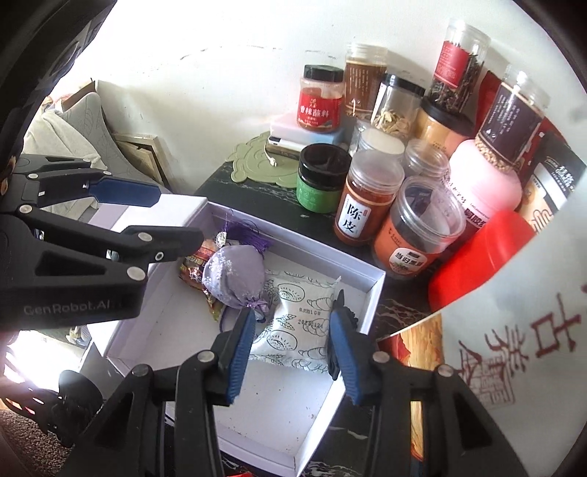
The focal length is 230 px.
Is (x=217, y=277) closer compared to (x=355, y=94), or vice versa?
(x=217, y=277)

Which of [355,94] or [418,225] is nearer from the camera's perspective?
[418,225]

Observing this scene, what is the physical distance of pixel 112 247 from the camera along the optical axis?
85 mm

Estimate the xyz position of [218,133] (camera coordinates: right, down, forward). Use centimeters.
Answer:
(-18.5, -30.1, 48.7)

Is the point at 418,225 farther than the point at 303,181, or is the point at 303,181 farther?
the point at 303,181

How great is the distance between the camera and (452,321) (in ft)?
0.360

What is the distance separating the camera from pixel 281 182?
1.152 feet

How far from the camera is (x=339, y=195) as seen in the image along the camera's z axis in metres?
0.293

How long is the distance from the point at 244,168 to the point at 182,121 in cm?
32.2

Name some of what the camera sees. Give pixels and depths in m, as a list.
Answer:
- printed white sachet pack (301, 327): 0.203 m

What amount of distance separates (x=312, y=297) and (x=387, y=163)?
6.54 inches

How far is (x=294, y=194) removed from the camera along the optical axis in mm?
344

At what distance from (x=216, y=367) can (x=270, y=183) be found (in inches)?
12.73

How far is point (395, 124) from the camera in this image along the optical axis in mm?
240

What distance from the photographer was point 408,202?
21.0cm

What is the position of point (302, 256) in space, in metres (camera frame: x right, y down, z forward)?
(0.012, 0.003, 0.258)

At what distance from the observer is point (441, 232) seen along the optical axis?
0.638 feet

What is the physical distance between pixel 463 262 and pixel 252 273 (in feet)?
0.755
